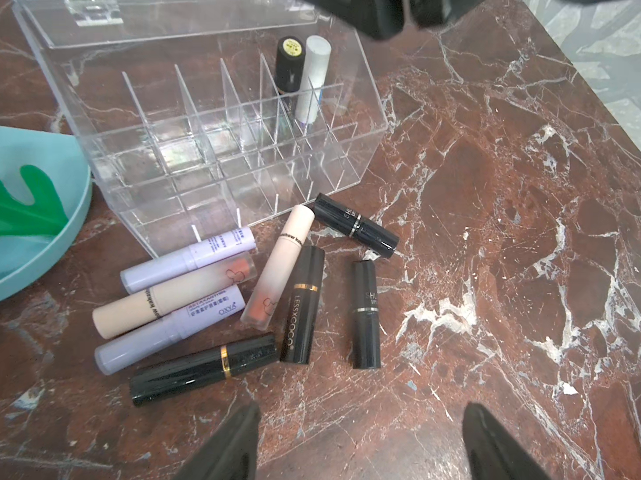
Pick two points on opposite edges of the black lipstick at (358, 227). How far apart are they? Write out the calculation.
True span: about 7.7 cm
Opposite edges: (313, 202), (395, 248)
Span in the image = sqrt((395 - 313)^2 + (248 - 202)^2) = 94 px
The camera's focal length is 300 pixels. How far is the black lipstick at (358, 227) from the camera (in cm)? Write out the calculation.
Distance from the camera = focal length * true span / span in the image = 300 * 7.7 / 94 = 24.6 cm
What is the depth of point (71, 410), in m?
0.164
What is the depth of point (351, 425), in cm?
20.5
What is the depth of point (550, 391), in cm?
26.4
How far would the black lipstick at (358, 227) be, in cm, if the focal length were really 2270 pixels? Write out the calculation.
Distance from the camera = focal length * true span / span in the image = 2270 * 7.7 / 94 = 185.9 cm
